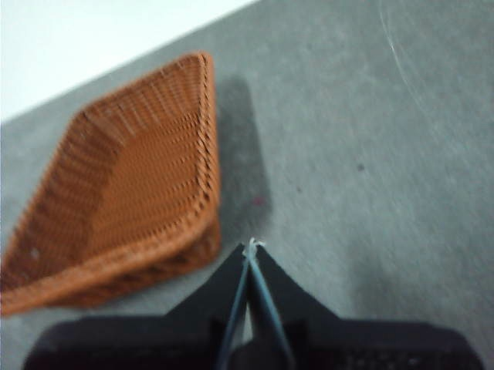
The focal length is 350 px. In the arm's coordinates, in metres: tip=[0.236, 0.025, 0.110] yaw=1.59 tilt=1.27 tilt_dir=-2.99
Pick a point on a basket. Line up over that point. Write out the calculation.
Basket: pixel (116, 193)
Spot straight below the gripper: (322, 364)
Gap right in the image ~ -0.195 m
Gap up in the image ~ 0.202 m
Image right, in the arm's axes = (cos(yaw), sin(yaw)) = (cos(1.59), sin(1.59)) = (-0.019, 1.000)
Image up, in the arm's axes = (-sin(yaw), cos(yaw)) = (-1.000, -0.019)
Move = gap right * image right + gap up * image up = -0.195 * (-0.019, 1.000) + 0.202 * (-1.000, -0.019) = (-0.198, -0.199) m
Goal = tip + move = (0.236, 0.025) + (-0.198, -0.199) = (0.038, -0.174) m
Distance to move = sqrt((-0.198)**2 + (-0.199)**2) = 0.281 m
Lined up before moving (within 0.02 m)? 0.281 >= 0.02, so no
